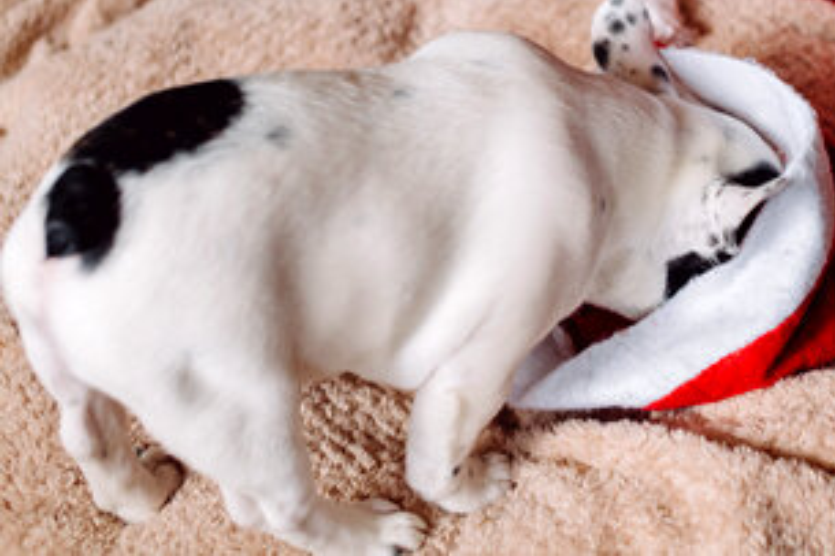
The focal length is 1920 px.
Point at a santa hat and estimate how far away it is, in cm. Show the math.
Position in the image: (737, 294)
Edge pixels: (625, 406), (830, 149)
Span in pixels = √((830 - 625)² + (406 - 149)²) = 329 px
Real span ≈ 20.0 cm
Distance from the camera = focal length × real span / span in pixels = 1920 × 20.0 / 329 = 116.7 cm
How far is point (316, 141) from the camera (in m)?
1.010
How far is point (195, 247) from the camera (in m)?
0.959
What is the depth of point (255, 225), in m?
0.976
